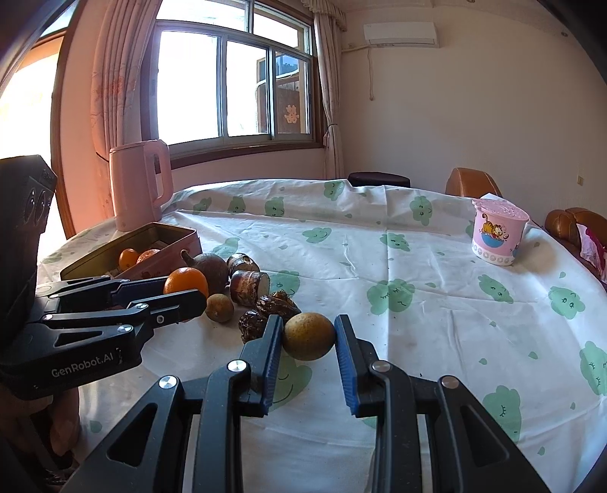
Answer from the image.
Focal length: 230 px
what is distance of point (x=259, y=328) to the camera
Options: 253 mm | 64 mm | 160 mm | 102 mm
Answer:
160 mm
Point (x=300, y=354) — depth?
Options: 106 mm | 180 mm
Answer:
106 mm
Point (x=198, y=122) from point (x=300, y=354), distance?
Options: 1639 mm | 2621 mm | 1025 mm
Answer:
1639 mm
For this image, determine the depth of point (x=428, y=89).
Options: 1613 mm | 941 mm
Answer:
1613 mm
